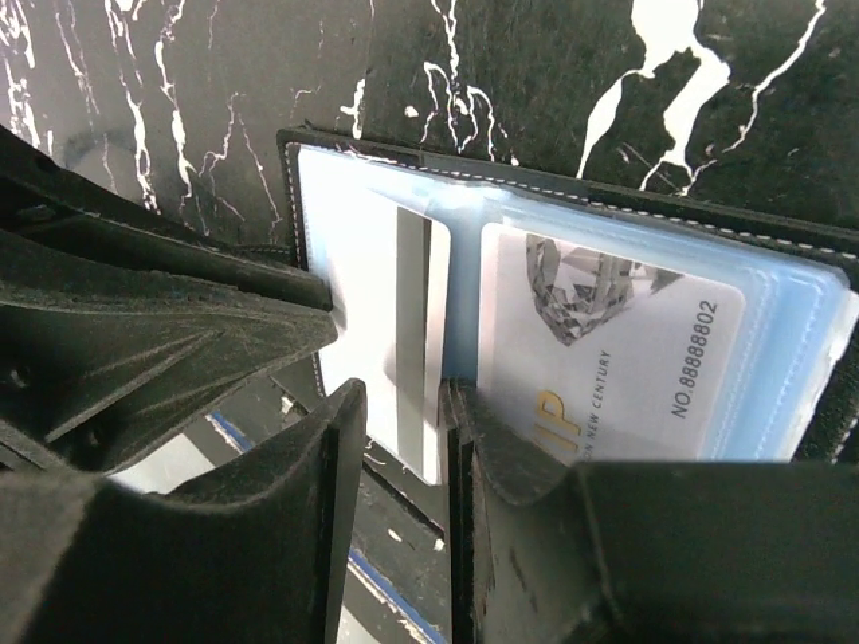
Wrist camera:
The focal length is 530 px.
If the aim is to nudge the VIP card located at (604, 356) so it ends up nearer the striped card located at (410, 322), should the gripper contact the VIP card located at (604, 356) on its left or right side from the camera's perspective?
right
If the arm must approach the VIP card located at (604, 356) from the side without crossing over the striped card located at (410, 322) in the image, should it come from the left or right?
right
